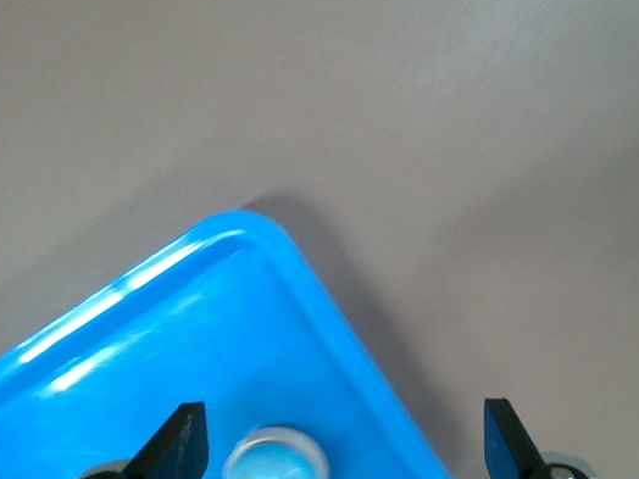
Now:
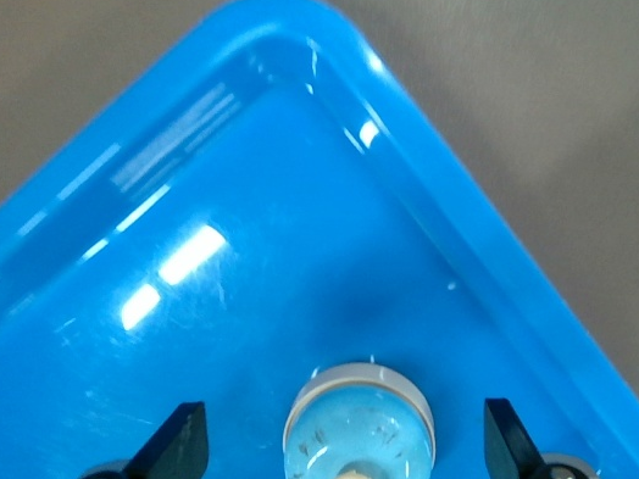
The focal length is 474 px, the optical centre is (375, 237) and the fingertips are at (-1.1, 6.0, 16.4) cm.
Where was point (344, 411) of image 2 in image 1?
[265, 460]
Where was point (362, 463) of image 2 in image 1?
out of view
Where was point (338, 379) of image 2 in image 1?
[264, 437]
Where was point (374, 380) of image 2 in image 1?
[288, 440]
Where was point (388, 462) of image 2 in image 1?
out of view
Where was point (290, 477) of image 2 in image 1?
out of view
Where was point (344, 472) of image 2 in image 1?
out of view
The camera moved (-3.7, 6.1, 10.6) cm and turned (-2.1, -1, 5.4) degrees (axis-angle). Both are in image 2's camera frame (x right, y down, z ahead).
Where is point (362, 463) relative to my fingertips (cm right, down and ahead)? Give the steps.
Match in image 1: out of view, so can't triangulate
Estimated depth ≈ 17.0 cm
Right of the camera = (x − centre x) × depth / focal length = (362 − 375) × 17.0 / 474 = -0.5 cm
Down from the camera = (y − centre y) × depth / focal length = (463 − 237) × 17.0 / 474 = 8.1 cm
Offset = (right, down, depth) − fingertips = (-0.5, 8.1, 17.0) − (-1.1, 6.0, 16.4) = (0.6, 2.1, 0.6) cm
If I closed now, would that point be between the fingertips? no
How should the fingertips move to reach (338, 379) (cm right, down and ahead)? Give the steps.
Match in image 1: (264, 437)
Lens distortion: small
Corrected for the turn = (264, 437) rotated by (2.1, 1, -5.4) degrees = (292, 425)
Disparity in x = 292 − 338 = -46 px
Pixels from centre = 292 − 375 = -83 px
Depth = (focal length × move right − pixels from centre × move ahead) / disparity = (474 × (-3.7) − (-83) × 10.6) / (-46) = (-1753.8 − (-879.8)) / (-46) = -874 / (-46) = 19.0 cm
Right of the camera = (x − centre x) × depth / focal length = (338 − 375) × 19.0 / 474 = -1.5 cm
Down from the camera = (y − centre y) × depth / focal length = (379 − 237) × 19.0 / 474 = 5.7 cm
Offset = (right, down, depth) − fingertips = (-1.5, 5.7, 19.0) − (-1.1, 6.0, 16.4) = (-0.4, -0.3, 2.6) cm
If I closed now, would that point be between the fingertips? no
